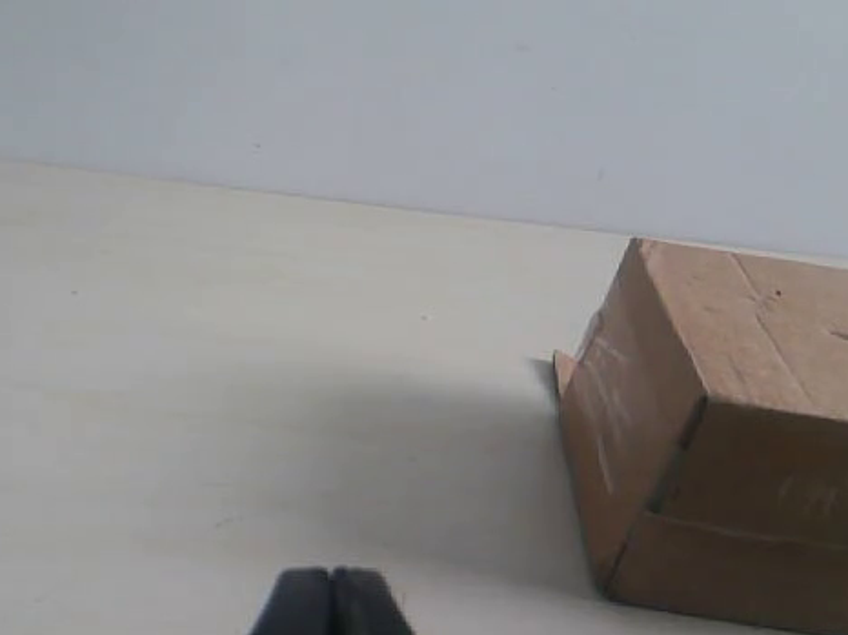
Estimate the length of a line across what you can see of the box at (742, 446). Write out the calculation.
Physical span ≈ 16.1 cm
Opposite edges: (718, 620), (770, 260)
Span in the image = sqrt((770 - 718)^2 + (620 - 260)^2) = 364 px
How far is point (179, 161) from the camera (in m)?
0.66
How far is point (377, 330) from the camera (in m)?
0.53
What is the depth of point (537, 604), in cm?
36.4
